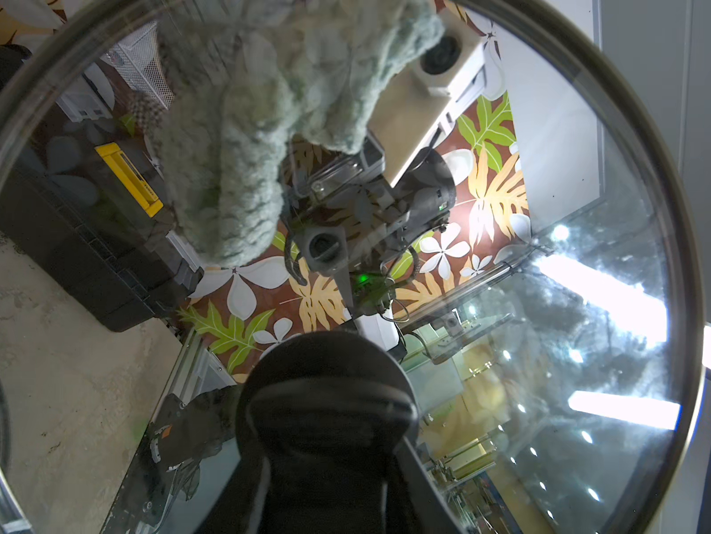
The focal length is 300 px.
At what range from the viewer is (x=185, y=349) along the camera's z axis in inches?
27.13

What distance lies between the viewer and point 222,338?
2.570 feet

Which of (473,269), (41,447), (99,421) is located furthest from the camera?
(473,269)

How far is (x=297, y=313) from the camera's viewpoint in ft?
2.605

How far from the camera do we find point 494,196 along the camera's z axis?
2.610ft

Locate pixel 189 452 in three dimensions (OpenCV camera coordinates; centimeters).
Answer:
(-27.3, 28.4, 47.1)

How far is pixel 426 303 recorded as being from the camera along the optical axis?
0.880m

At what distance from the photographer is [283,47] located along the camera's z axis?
0.303 feet

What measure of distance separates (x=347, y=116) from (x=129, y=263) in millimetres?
518

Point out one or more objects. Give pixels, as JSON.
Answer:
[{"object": "glass", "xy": [240, 138]}]

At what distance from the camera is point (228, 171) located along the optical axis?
0.106m

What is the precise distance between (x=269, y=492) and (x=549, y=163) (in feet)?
3.070

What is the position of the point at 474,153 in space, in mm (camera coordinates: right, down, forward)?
(281, -255, 736)

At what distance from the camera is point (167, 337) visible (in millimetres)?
654

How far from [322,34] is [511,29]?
6.9cm

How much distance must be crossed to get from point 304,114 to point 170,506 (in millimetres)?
628

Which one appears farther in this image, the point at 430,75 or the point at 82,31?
the point at 430,75

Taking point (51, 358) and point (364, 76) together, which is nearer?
point (364, 76)
